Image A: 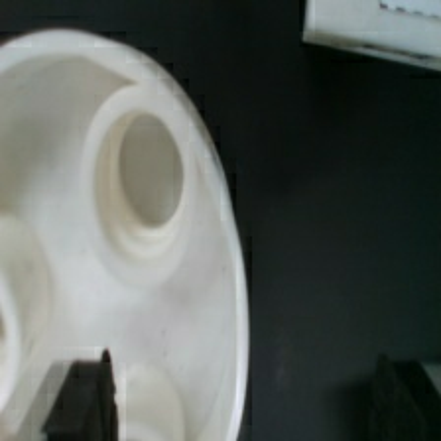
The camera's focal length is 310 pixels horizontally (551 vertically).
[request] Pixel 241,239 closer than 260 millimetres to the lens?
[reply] yes
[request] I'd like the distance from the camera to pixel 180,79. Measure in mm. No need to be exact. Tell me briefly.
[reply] Roughly 111 millimetres.
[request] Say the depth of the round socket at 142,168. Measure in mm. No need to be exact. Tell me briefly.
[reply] Around 109 millimetres.
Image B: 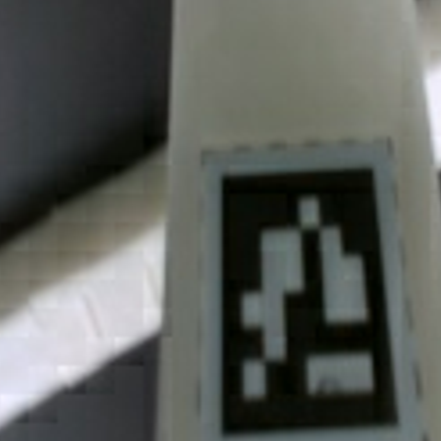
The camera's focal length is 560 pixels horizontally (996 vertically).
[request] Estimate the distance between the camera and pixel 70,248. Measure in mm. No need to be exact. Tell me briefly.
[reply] Estimated at 190 millimetres.
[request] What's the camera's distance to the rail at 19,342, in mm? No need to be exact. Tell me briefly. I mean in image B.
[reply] About 186 millimetres.
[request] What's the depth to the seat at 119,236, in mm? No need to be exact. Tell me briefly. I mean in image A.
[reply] Close to 92 millimetres.
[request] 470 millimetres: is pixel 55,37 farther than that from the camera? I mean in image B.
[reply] no
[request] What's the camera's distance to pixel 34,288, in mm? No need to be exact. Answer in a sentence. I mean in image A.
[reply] That's 99 millimetres.
